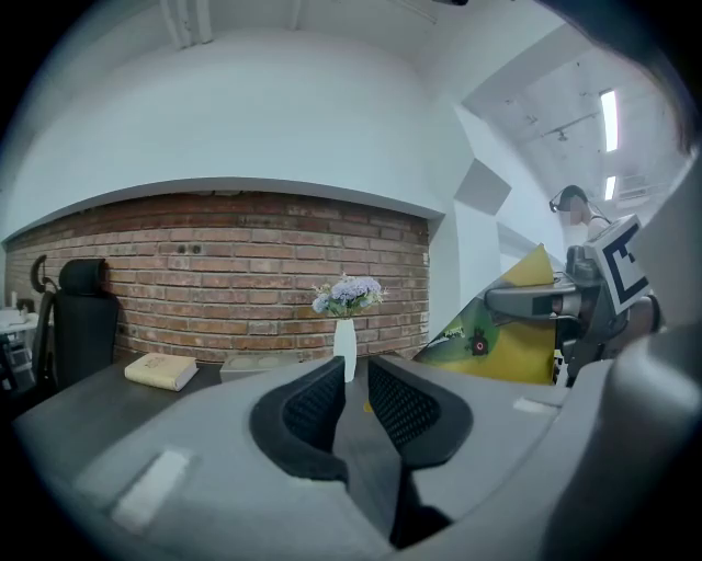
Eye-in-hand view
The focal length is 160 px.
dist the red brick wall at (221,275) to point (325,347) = 501 mm
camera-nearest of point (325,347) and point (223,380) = point (223,380)
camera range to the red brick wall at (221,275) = 527 mm
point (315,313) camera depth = 641 mm
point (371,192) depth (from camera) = 589 mm
